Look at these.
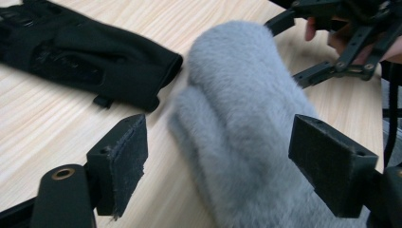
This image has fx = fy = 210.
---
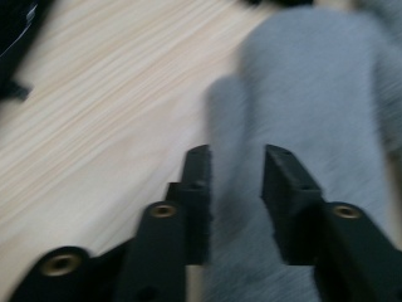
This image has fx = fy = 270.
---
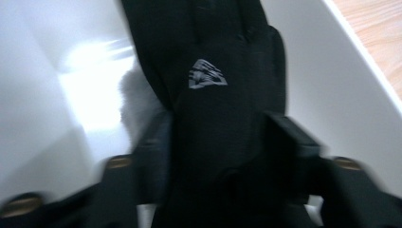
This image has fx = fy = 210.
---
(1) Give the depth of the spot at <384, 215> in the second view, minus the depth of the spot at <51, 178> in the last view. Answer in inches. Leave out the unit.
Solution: -1.1
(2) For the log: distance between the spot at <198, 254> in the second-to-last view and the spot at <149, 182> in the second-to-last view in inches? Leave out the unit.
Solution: 3.4
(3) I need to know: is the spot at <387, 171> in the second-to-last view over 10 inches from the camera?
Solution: no
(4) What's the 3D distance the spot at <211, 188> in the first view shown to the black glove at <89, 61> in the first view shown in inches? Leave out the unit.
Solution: 6.2
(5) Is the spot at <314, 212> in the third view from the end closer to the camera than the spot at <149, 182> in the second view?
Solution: yes
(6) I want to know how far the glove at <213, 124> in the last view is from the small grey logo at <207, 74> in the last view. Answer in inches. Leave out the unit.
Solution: 1.1
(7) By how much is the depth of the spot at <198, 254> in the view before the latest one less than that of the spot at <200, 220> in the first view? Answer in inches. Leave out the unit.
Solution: 3.2
